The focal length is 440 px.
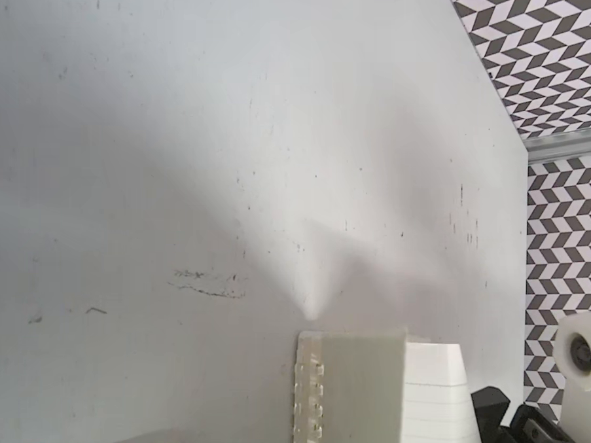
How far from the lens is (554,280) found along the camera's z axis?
28.15 inches

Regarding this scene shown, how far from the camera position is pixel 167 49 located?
18.2 cm

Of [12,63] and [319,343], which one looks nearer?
[12,63]

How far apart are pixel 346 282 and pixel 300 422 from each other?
0.09m

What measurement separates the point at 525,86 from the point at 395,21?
13.72 inches

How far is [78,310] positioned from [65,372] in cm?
1.8

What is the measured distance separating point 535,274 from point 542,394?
0.656ft

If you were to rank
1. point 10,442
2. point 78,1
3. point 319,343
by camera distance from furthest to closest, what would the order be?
point 319,343
point 78,1
point 10,442

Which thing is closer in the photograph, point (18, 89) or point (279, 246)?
point (18, 89)

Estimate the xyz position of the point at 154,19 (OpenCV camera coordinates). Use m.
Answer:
(-0.048, -0.066, 0.179)

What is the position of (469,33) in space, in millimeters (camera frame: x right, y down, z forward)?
(205, -200, 514)

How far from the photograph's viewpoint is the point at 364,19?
305 mm

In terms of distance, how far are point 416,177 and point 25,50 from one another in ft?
0.92

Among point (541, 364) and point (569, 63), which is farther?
point (541, 364)

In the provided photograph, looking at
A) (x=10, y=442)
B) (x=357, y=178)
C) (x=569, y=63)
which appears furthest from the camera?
(x=569, y=63)

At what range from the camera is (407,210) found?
34.2cm

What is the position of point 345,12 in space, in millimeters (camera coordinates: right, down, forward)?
(34, -117, 286)

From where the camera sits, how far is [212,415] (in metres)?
0.18

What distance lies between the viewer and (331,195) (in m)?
0.26

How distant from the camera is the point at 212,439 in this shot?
0.579 ft

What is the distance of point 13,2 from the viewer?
14.5 cm

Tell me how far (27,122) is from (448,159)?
0.37 metres

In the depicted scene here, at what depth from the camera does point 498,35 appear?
1.683 feet
